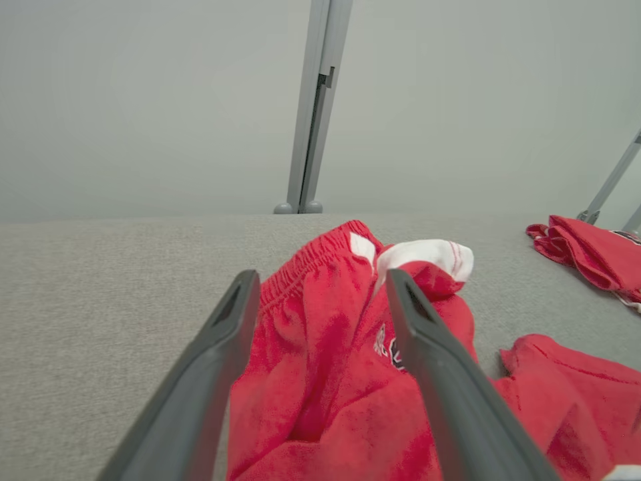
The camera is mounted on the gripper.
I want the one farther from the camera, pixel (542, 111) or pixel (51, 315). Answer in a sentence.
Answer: Pixel (542, 111), it's more distant.
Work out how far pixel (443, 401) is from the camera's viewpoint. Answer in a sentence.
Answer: I'd estimate 0.064 meters.
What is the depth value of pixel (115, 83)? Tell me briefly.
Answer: Roughly 0.487 meters from the viewpoint.
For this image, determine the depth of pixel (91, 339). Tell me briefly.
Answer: Approximately 0.199 meters.
